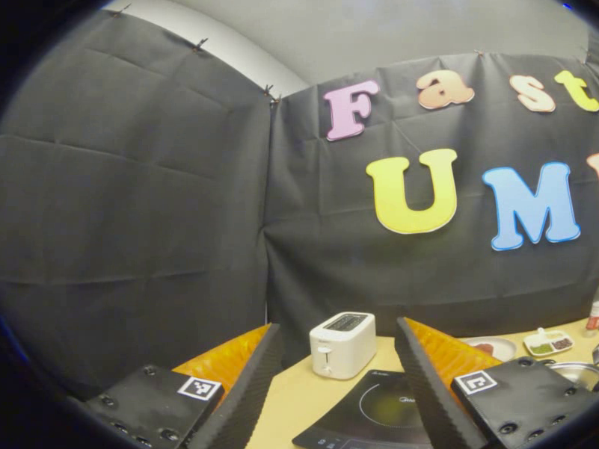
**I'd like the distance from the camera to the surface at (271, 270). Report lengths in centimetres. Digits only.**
104.5

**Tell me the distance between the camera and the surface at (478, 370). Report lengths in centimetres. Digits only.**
6.1

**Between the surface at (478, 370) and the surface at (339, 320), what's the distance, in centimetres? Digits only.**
64.0

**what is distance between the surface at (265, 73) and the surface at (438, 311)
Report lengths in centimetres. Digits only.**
256.6

